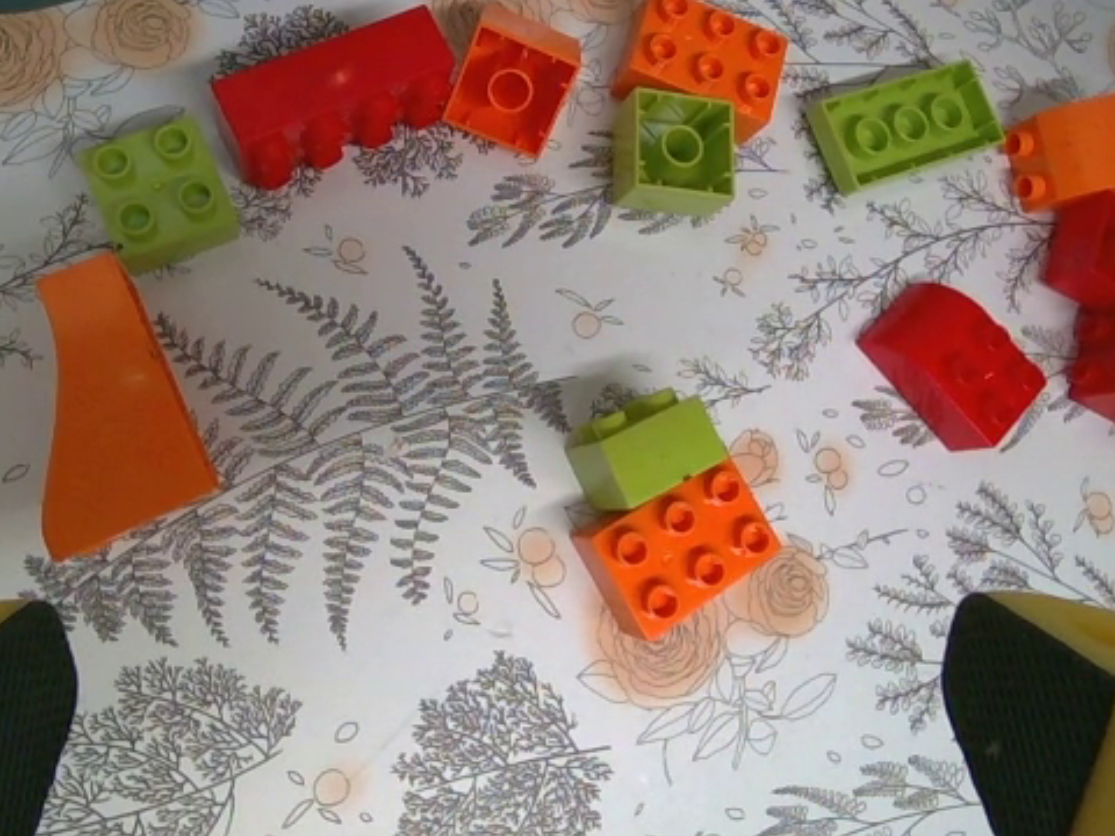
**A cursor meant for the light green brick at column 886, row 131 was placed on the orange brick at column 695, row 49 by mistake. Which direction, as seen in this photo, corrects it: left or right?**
Right.

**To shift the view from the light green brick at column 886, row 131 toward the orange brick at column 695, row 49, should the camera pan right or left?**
Left.

